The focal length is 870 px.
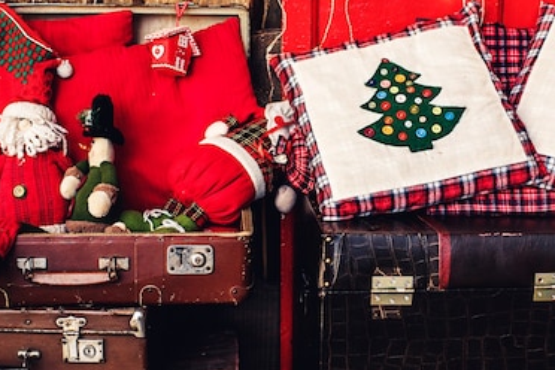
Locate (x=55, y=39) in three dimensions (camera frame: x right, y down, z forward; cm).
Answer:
(-55, -36, 221)

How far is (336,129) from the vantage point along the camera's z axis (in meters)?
1.81

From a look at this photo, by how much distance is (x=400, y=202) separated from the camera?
5.75 ft

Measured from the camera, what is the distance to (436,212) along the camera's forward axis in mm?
1808

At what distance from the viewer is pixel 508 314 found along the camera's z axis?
1693 mm

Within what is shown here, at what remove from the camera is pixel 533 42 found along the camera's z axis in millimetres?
1995

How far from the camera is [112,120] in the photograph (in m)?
2.05

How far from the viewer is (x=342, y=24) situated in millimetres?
2230

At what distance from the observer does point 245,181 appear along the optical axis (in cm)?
195

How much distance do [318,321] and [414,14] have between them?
3.03ft

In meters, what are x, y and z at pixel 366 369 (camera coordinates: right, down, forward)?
(0.17, 0.36, 1.69)

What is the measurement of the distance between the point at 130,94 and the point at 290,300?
2.20ft

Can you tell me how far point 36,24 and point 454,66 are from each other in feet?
3.42

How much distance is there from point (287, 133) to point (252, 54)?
0.44 metres

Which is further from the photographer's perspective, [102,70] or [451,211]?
[102,70]

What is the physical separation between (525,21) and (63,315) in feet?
4.44

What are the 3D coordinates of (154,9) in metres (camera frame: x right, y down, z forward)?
(-0.31, -0.45, 2.26)

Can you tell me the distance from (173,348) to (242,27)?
84 centimetres

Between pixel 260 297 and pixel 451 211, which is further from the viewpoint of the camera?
pixel 260 297

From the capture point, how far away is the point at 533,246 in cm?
166

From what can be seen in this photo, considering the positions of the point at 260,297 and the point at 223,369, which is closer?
the point at 223,369
